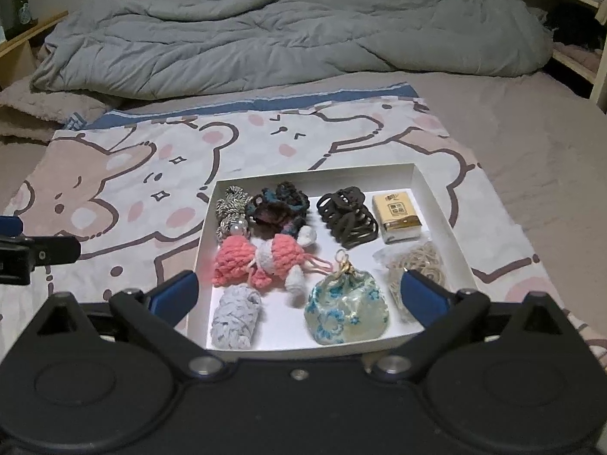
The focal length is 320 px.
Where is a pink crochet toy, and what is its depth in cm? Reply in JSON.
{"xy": [279, 257], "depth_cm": 36.3}
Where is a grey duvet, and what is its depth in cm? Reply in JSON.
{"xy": [150, 47], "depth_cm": 82.3}
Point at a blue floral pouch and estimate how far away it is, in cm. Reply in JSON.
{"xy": [347, 308], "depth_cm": 32.6}
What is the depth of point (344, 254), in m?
0.416
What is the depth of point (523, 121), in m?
0.666
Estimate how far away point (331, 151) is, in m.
0.597
